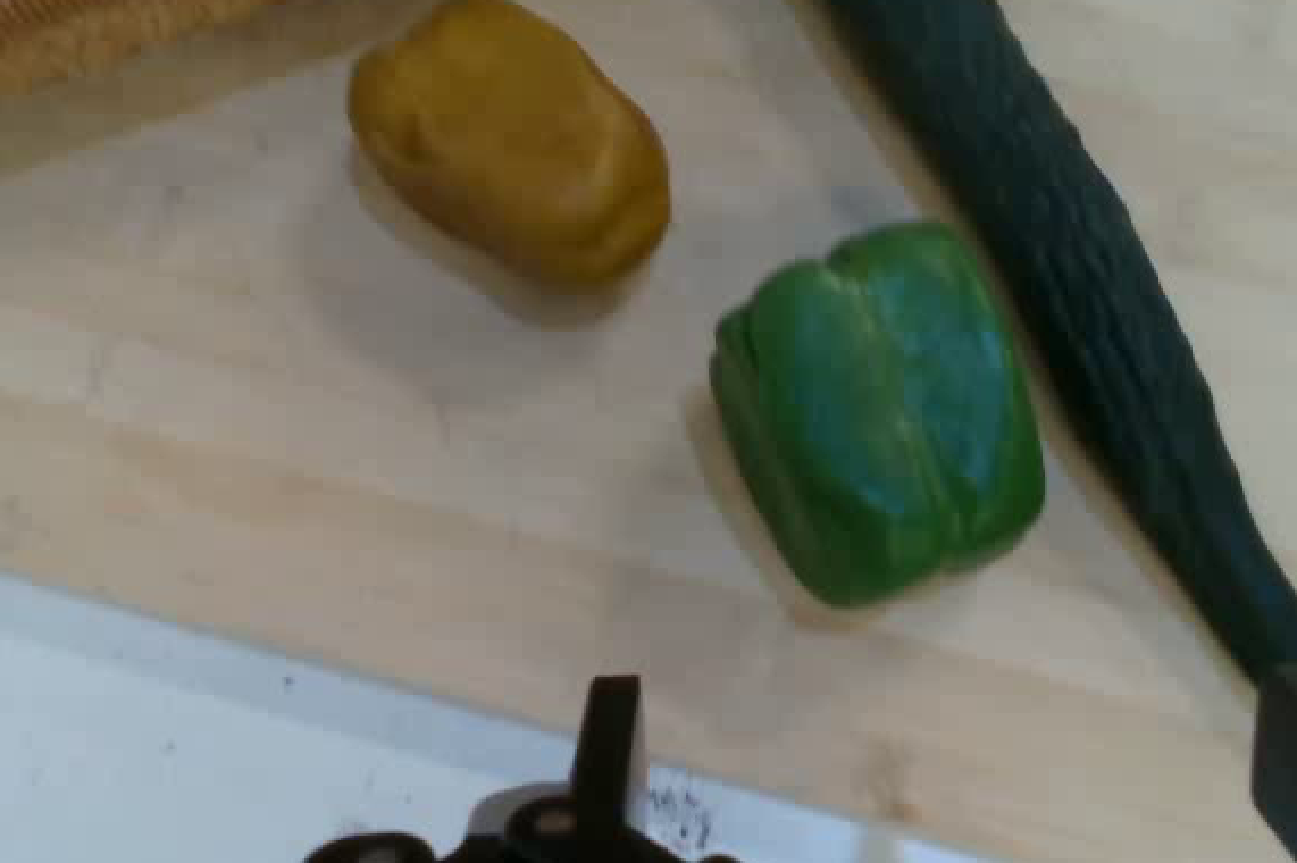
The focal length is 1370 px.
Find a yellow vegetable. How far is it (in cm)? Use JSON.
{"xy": [487, 114], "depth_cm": 34.8}
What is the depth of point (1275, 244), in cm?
38.4
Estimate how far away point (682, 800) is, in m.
0.344
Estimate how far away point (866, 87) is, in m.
0.400
